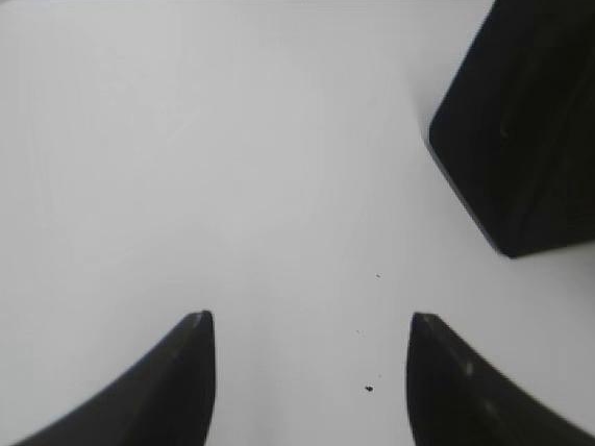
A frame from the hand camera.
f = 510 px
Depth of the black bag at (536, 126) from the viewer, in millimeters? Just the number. 364
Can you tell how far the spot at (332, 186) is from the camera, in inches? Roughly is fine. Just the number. 19
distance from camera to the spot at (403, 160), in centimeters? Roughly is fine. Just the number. 51
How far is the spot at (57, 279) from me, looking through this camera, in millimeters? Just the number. 388
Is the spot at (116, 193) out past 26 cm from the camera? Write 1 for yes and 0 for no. 1
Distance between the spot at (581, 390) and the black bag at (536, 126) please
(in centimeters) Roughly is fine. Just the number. 20
